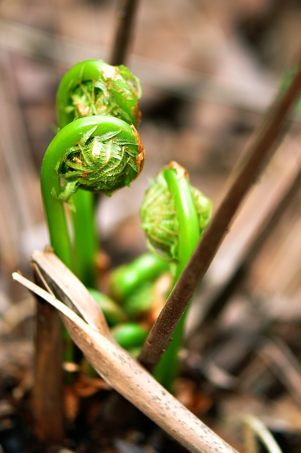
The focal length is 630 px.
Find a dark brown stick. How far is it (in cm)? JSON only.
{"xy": [47, 374], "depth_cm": 20.3}
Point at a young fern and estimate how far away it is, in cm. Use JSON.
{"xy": [175, 238], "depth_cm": 19.7}
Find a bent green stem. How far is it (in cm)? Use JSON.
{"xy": [183, 254], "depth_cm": 19.4}
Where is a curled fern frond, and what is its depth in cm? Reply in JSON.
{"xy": [98, 92], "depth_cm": 18.2}
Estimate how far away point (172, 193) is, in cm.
19.4
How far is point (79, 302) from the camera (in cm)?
18.9
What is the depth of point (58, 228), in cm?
19.6
